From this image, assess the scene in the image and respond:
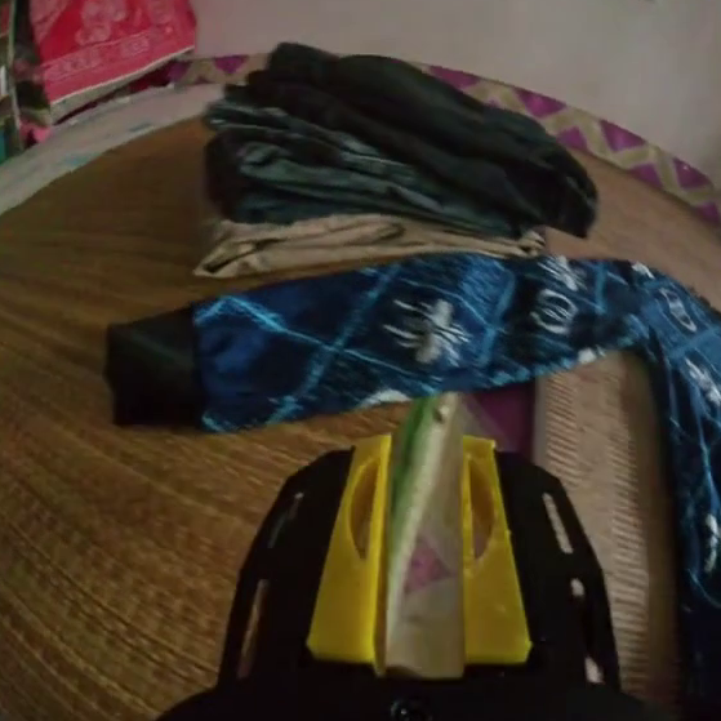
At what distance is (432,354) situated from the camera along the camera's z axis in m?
0.321

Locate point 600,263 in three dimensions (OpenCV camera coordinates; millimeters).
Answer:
(388, -181, 517)

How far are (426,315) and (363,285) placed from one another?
74 mm

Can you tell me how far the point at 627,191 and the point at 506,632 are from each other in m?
1.557

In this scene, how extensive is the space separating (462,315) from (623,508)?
245 mm

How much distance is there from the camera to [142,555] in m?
0.195

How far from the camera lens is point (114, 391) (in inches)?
10.86

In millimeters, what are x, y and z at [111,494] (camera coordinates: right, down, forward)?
(-184, 84, 220)

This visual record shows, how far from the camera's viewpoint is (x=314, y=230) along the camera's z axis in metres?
0.389

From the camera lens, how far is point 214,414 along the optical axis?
268 mm

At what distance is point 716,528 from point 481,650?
0.358 m

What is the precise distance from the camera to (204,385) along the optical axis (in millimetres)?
281

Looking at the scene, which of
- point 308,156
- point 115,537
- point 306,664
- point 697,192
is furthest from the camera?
point 697,192

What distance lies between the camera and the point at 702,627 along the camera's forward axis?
0.148m

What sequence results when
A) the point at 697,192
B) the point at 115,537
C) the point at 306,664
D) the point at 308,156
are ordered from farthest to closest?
the point at 697,192, the point at 308,156, the point at 115,537, the point at 306,664

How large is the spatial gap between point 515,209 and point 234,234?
0.325m

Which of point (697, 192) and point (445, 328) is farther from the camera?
point (697, 192)

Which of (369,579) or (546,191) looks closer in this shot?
(369,579)

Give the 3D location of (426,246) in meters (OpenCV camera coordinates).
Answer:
(0.076, -0.141, 0.437)

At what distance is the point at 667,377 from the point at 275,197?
49.4cm

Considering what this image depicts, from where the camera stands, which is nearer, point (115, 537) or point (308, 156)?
point (115, 537)

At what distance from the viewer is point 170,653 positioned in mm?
155

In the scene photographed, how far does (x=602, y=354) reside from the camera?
0.375 metres
